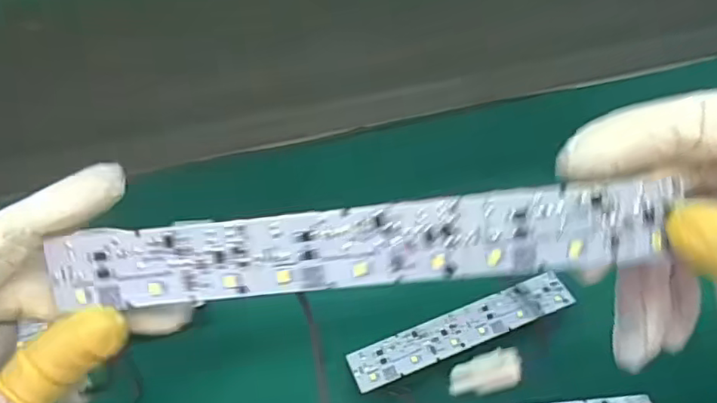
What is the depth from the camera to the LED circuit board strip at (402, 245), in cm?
18.1
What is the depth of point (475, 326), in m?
0.327
